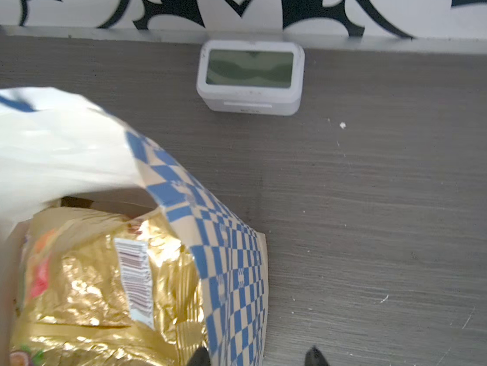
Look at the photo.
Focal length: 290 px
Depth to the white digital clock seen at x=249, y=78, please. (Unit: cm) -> about 36.9 cm
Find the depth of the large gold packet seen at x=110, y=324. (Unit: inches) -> about 7.6 in
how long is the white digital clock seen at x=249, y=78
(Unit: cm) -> about 13.1 cm
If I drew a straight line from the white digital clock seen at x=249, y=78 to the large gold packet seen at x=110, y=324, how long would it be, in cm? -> about 29.0 cm
